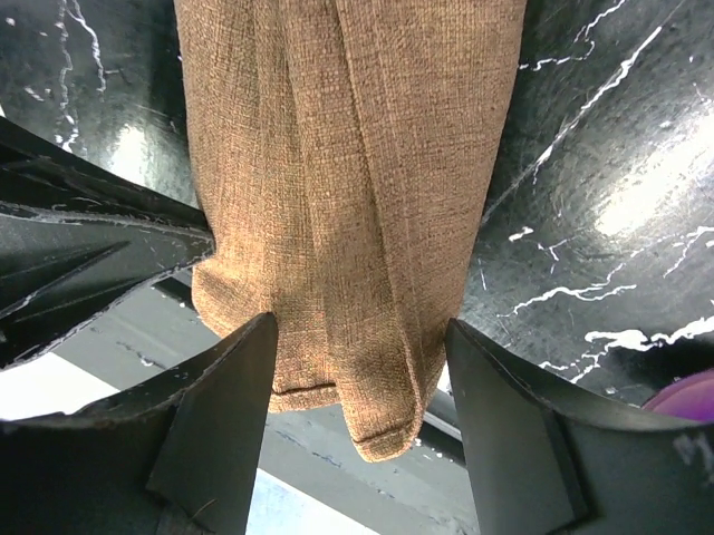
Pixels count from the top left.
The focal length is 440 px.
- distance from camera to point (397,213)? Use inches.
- 4.6 inches
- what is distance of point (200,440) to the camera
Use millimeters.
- 83 millimeters
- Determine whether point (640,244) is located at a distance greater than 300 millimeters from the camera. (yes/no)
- No
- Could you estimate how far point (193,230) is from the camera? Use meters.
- 0.159 meters
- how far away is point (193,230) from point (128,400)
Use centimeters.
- 9.1 centimeters
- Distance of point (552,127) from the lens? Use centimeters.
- 13.1 centimeters
